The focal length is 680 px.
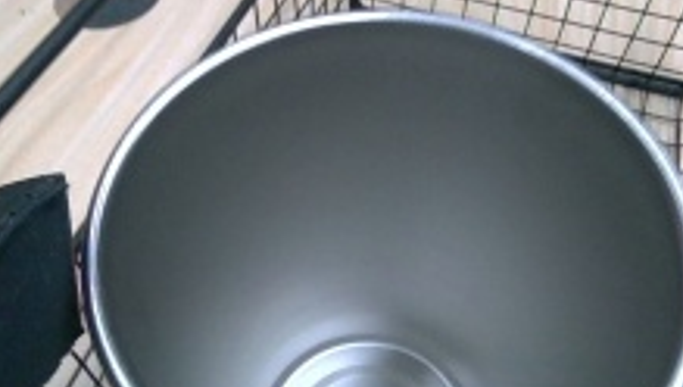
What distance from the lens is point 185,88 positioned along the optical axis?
0.111 meters

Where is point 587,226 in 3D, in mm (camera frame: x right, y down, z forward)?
(42, 5, 116)

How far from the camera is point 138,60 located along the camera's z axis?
11.06 inches

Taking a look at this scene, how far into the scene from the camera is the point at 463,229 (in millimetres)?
143

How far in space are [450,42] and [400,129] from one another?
0.023 metres

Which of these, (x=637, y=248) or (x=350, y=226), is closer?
(x=637, y=248)

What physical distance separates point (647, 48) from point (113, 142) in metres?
0.221

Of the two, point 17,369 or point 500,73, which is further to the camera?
point 500,73

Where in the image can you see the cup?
(391, 285)

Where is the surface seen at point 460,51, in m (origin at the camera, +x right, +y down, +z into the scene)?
(0.021, -0.026, 0.120)

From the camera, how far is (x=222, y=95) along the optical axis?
0.118 m

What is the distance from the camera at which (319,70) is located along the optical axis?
0.125 m

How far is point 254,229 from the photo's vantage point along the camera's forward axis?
0.465 feet

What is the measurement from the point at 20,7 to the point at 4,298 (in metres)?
0.278

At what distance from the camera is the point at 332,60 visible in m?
0.125

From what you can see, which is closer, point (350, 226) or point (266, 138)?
point (266, 138)

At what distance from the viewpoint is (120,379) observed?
0.081 m

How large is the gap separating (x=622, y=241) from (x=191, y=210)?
0.073 meters
